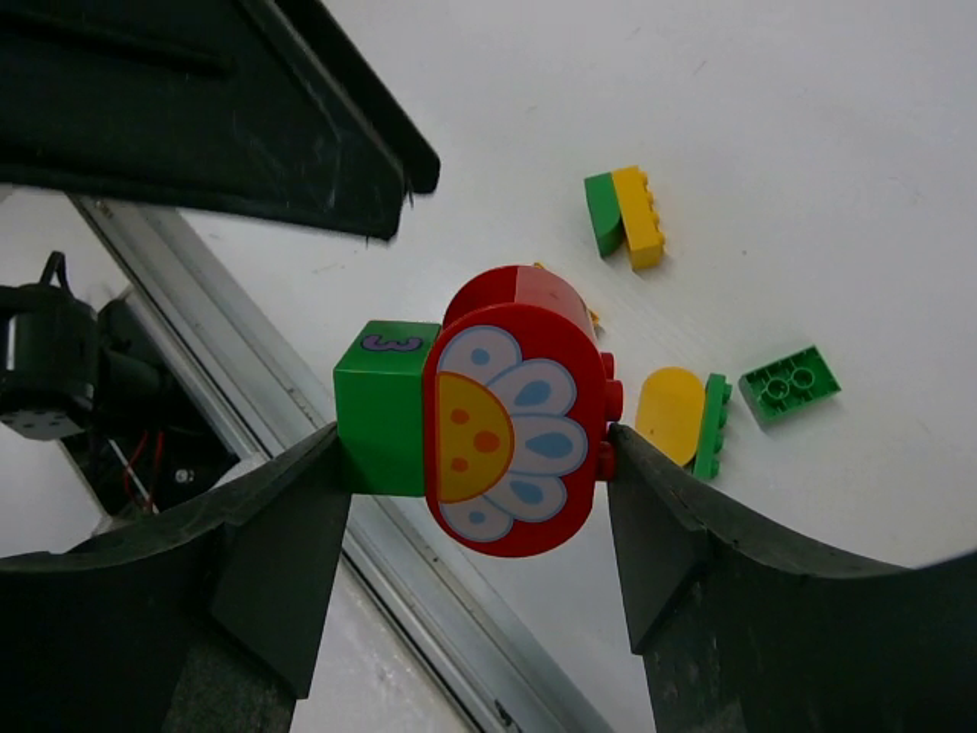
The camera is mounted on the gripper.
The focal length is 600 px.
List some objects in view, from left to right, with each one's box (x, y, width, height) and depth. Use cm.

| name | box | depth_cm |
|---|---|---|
| yellow toy block | [612, 166, 54, 104] | 39.7 |
| yellow toy block | [635, 366, 70, 100] | 36.4 |

